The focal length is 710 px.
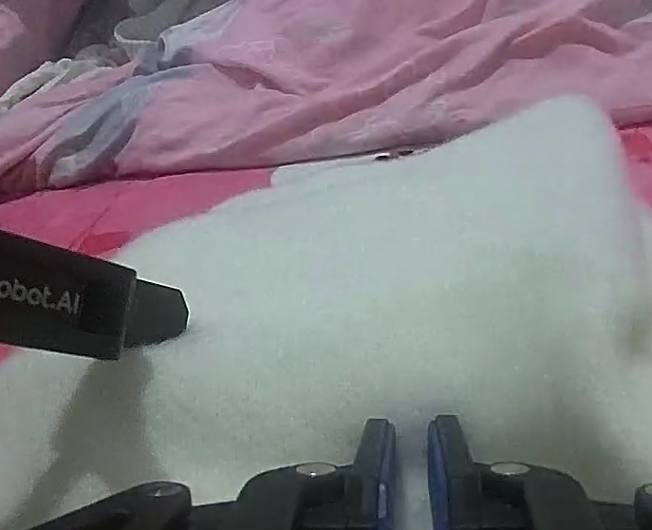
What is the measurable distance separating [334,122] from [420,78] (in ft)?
0.275

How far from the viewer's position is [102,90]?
771 millimetres

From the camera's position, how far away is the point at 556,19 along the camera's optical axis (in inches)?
22.01

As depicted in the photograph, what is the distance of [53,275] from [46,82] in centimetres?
88.3

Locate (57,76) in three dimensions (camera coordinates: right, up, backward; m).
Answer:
(-0.360, 0.248, -0.870)

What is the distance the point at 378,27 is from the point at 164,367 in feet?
1.865

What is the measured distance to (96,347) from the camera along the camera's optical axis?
0.441ft

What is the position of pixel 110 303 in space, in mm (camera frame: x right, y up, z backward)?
(-42, -7, -133)

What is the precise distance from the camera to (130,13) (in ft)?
3.139

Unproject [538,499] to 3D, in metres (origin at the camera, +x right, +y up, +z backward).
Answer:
(0.027, -0.030, -0.083)

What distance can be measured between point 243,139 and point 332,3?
17.8 centimetres

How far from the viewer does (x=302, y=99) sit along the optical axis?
0.630m

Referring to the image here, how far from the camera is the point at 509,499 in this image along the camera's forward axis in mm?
90

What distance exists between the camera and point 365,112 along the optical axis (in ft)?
1.954

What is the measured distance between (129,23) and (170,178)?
41.6 centimetres

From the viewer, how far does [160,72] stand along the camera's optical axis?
72.4cm

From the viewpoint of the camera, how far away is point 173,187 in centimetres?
60.9
